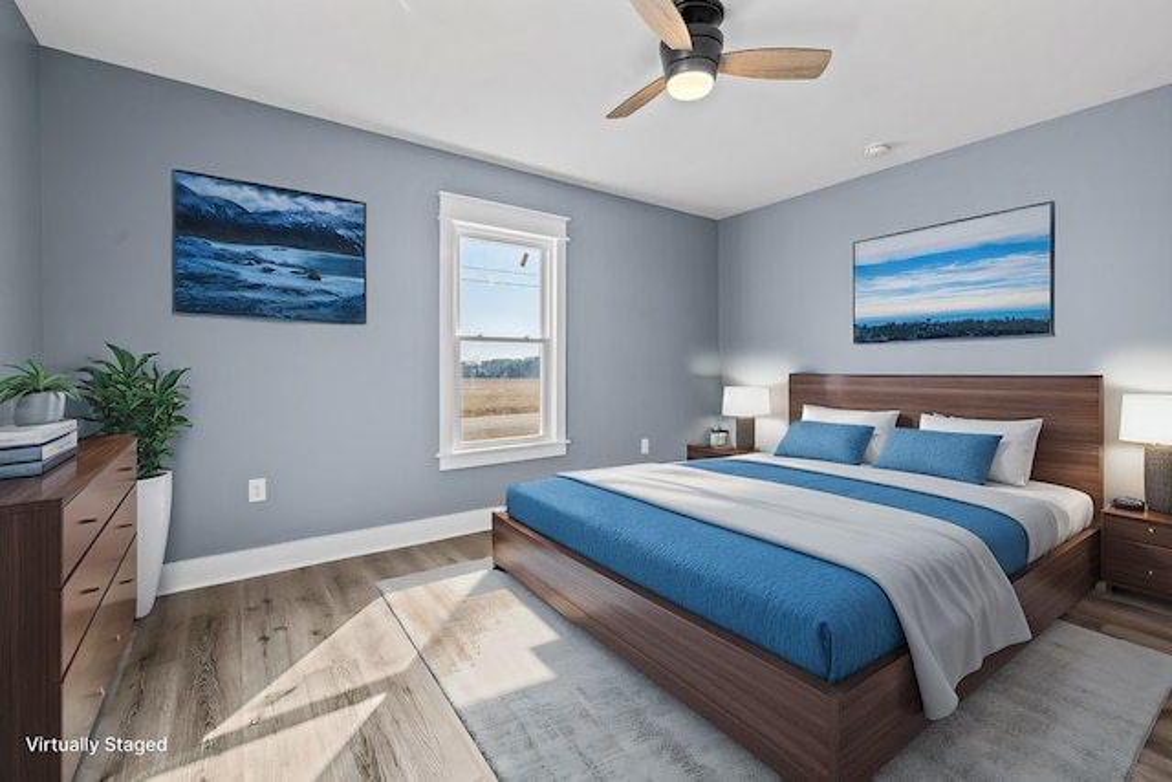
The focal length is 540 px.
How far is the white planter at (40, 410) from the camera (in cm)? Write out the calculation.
Edge pixels: (14, 410), (66, 404)
Actual size ≈ 17.2 cm
Size in the image = sqrt((66 - 14)^2 + (410 - 404)^2) = 52 px
Depth = focal length * actual size / size in the image = 540 * 17.2 / 52 = 178.6 cm
